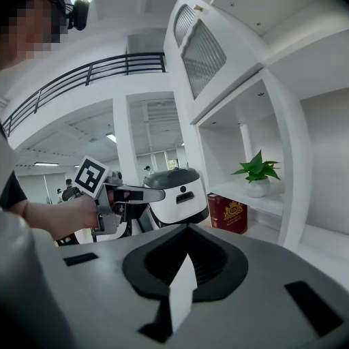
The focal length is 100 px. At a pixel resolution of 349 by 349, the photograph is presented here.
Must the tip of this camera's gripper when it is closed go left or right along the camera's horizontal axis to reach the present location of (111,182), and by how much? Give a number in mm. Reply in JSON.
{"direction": "left", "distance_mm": 137}

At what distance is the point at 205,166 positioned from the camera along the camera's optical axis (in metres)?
0.359

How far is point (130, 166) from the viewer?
141.6 centimetres

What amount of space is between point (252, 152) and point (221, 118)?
290 mm

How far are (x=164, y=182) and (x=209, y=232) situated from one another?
0.756 metres

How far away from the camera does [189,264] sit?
1.054 ft

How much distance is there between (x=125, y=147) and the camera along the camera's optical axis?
139.3cm

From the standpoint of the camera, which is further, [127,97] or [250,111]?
[127,97]

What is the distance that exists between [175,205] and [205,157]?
567mm

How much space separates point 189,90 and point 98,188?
15.61 inches

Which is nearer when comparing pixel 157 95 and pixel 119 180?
pixel 119 180

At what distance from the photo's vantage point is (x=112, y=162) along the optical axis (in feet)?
15.450

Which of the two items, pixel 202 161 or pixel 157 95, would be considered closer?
pixel 202 161

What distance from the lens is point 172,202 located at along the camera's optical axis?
80.9 cm

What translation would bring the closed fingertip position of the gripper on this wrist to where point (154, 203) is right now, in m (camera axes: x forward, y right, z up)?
(0.758, -0.187, -0.195)

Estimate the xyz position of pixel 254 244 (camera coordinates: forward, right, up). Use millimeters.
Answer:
(51, 55, -51)

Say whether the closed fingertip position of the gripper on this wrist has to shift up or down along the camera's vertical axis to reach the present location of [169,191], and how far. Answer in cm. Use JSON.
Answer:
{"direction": "down", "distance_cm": 8.5}

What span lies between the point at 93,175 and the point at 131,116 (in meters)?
2.783

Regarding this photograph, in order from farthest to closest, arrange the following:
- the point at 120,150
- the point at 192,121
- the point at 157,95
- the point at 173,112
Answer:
the point at 173,112
the point at 157,95
the point at 120,150
the point at 192,121

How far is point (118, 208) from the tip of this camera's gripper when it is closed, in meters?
0.185

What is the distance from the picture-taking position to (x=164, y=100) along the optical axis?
1783mm

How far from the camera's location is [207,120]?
29.1cm

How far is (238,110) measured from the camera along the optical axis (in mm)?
229

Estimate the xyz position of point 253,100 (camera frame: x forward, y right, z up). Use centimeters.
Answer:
(16.7, 18.1, 17.7)

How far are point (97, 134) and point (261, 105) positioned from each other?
3824 mm

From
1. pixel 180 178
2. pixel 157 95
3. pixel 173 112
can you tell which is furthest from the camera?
pixel 173 112

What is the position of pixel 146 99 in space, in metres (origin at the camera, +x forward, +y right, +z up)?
(1.621, -0.533, 1.342)
